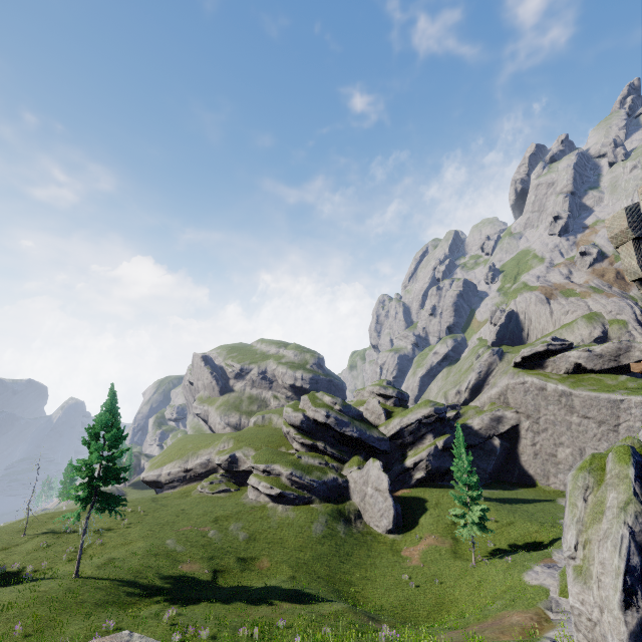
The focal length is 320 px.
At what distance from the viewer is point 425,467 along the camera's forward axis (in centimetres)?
5125

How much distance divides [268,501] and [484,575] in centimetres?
2793

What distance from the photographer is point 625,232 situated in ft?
57.1

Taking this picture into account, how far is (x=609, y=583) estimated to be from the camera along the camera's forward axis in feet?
45.8

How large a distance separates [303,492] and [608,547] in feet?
125

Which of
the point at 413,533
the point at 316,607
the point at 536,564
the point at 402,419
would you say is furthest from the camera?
the point at 402,419

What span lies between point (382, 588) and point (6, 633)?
2932cm

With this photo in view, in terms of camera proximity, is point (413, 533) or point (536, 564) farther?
point (413, 533)

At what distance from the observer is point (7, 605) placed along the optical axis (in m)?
20.8

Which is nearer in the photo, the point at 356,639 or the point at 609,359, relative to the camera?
the point at 356,639

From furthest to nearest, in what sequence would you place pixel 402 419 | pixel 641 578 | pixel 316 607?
pixel 402 419 > pixel 316 607 > pixel 641 578

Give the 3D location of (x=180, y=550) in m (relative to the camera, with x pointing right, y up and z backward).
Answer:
(-14.60, -23.74, -33.25)

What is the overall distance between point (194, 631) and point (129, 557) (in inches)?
609

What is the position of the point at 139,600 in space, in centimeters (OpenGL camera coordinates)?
(-1403, -2165, -2488)

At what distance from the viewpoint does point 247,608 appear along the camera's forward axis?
24.8 meters

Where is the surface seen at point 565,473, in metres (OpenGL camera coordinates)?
(37.19, -23.29, -48.88)

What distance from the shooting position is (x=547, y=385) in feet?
171

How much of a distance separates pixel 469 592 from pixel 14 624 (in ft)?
113

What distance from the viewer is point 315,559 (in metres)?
35.5

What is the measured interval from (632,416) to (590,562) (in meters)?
38.4

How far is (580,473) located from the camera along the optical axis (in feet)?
61.3

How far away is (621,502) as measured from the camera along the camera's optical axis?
16094 millimetres

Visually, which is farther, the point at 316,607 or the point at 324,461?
the point at 324,461
